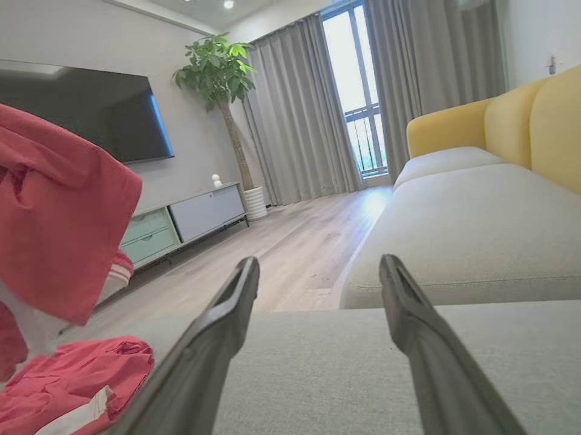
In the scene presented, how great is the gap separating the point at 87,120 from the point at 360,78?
2.764 metres

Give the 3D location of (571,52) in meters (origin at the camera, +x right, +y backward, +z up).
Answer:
(1.381, -1.366, 0.823)

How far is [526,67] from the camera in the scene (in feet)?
6.841

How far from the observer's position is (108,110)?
7.868 ft

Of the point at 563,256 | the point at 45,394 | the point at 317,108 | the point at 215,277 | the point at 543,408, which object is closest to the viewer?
the point at 543,408

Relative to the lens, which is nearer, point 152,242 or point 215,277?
point 215,277

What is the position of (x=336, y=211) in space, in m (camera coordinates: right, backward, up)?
(0.445, -2.833, 0.054)

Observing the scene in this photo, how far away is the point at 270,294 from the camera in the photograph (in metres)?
1.445

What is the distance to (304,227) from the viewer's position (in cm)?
258.4

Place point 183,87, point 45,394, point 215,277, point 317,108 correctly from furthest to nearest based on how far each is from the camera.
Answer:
point 317,108 → point 183,87 → point 215,277 → point 45,394

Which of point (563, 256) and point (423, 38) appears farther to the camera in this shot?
point (423, 38)

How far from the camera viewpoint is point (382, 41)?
3202 millimetres

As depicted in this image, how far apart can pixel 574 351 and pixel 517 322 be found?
6.4 centimetres

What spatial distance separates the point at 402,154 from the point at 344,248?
2.064 meters

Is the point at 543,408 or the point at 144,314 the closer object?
the point at 543,408

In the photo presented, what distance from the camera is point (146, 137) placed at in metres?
2.661

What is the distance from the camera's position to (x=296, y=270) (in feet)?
5.376

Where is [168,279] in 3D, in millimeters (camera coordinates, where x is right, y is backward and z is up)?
(-855, -2139, -440)

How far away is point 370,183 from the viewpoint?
12.076 feet

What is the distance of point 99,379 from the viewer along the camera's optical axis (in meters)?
0.378

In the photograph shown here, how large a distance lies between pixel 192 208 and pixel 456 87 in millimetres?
2831

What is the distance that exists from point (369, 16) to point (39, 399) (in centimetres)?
385.2

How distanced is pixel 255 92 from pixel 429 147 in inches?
93.73
